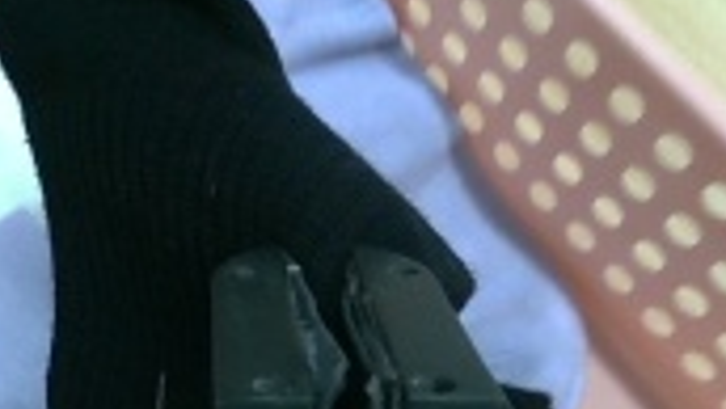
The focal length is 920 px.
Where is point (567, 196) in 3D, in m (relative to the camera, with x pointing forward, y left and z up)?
(0.255, -0.053, 0.002)

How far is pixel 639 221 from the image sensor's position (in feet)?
0.789

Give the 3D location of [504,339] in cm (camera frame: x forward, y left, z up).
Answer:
(25.9, -3.8, -3.8)

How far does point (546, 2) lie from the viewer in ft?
0.749

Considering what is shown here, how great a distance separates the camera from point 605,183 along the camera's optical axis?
243 millimetres

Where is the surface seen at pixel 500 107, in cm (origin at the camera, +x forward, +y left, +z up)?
(25.8, -3.6, 2.6)

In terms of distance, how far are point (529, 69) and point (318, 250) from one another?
5.42 inches

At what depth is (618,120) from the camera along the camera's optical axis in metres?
0.230

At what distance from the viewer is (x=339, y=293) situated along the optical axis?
0.378 feet

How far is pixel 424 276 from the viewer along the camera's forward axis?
0.107 metres

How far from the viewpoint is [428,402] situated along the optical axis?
0.077 metres

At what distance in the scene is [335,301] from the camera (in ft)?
0.377

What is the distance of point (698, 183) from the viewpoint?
0.728 ft
